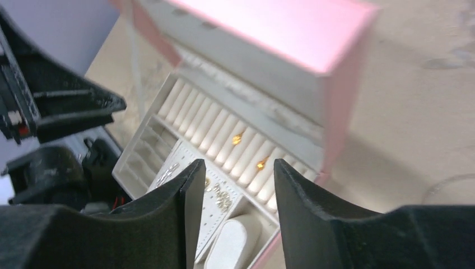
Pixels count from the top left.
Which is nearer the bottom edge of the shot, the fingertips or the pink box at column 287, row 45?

The fingertips are closer to the bottom edge than the pink box at column 287, row 45.

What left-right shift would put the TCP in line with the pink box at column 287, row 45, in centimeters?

About 1.6 cm right, I think.

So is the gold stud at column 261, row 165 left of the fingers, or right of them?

It's right for the gold stud at column 261, row 165.

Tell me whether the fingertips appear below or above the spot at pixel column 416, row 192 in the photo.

The fingertips appear above the spot at pixel column 416, row 192 in the photo.

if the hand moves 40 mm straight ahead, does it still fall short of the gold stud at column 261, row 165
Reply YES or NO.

YES

